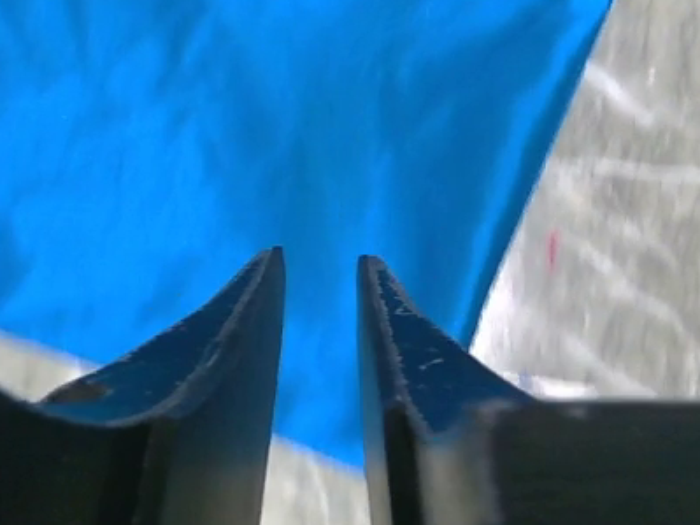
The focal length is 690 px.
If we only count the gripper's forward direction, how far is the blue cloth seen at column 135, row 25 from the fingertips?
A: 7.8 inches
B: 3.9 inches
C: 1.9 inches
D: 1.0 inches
B: 3.9 inches
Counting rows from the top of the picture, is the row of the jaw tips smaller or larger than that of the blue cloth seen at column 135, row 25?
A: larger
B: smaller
A: larger
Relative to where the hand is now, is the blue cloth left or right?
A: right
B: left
B: left
